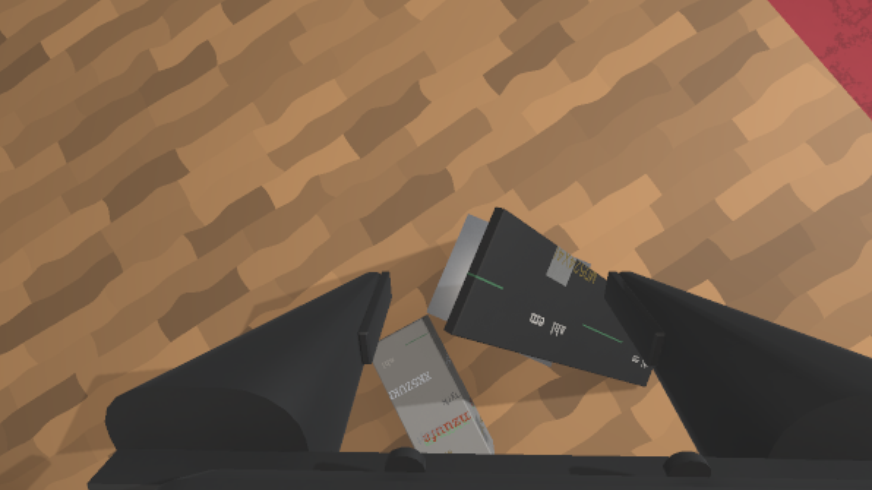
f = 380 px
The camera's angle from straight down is 8°.
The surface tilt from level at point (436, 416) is 0°.
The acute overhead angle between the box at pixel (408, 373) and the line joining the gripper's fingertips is 62°.
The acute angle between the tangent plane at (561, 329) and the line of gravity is 43°.
